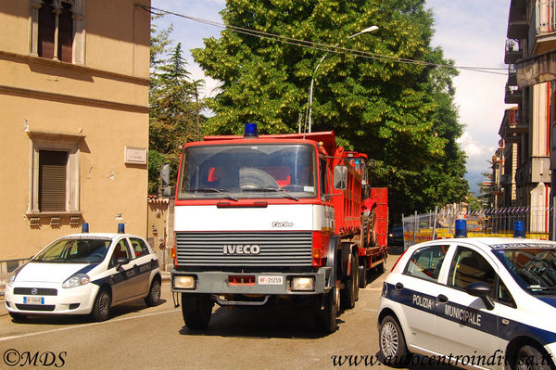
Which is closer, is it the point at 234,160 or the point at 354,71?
the point at 234,160

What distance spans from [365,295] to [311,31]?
13533 mm

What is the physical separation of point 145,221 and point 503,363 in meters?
15.5

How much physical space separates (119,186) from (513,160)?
135 feet

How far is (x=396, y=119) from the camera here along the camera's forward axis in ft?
84.0

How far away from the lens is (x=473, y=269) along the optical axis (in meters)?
6.21

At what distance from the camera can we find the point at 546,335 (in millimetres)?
4930

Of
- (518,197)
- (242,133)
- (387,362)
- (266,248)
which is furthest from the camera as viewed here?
(518,197)

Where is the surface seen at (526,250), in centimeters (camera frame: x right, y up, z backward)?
(257, -68, -614)

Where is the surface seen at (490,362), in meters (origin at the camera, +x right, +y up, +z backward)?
(1.97, -1.64, -5.52)

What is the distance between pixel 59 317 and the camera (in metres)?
11.1

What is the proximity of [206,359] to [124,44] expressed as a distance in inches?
532

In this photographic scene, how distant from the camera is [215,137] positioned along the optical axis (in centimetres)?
1024

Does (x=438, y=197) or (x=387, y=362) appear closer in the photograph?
(x=387, y=362)

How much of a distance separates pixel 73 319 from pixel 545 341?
27.9ft

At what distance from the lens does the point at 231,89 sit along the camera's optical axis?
82.4ft

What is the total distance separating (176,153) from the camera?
40.8m

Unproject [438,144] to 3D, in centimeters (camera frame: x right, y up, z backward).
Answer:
(737, 187, -2727)

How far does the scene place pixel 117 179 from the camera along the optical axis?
729 inches

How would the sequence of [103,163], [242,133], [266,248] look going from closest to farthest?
[266,248], [103,163], [242,133]

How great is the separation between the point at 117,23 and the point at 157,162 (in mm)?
17883

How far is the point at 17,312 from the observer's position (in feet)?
33.6

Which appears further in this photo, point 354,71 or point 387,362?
point 354,71
